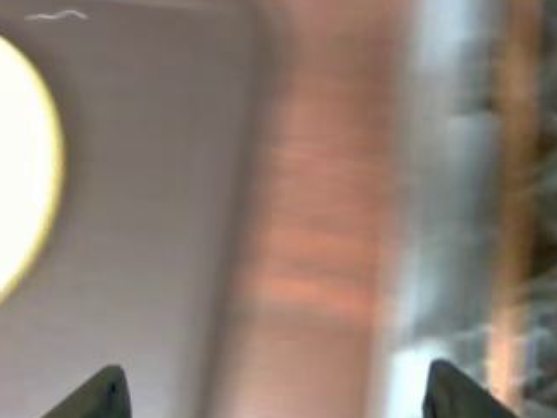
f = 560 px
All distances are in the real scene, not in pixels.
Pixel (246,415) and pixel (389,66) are 195 mm apart.
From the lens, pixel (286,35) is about 308 mm away.
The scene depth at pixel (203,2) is 308 mm.
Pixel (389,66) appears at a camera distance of 303 mm.
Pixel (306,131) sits 297 mm from the camera.
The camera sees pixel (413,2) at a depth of 310 mm.
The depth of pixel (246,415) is 270 mm.
